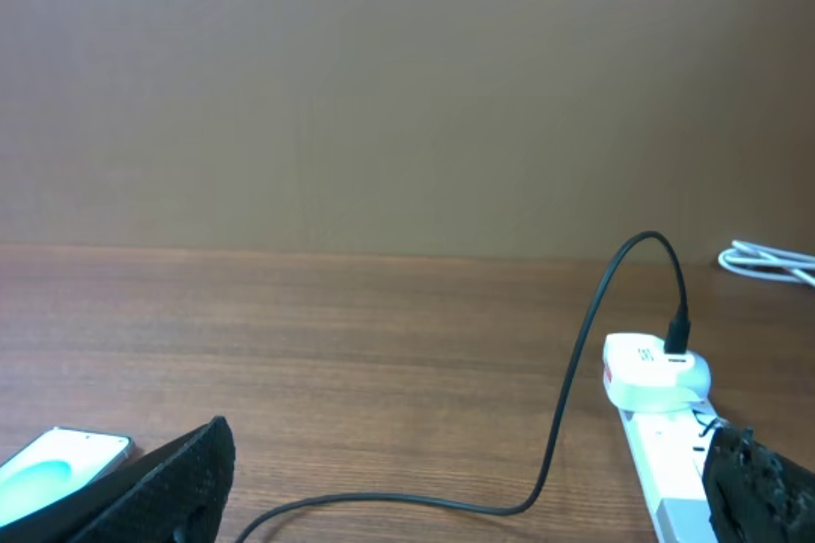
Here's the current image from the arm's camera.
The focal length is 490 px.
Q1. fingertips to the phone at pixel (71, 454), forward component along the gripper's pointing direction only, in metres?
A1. roughly 0.17 m

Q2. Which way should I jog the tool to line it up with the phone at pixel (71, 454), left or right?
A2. left

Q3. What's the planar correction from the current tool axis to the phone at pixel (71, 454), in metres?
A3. 0.26 m to the left, 0.17 m down

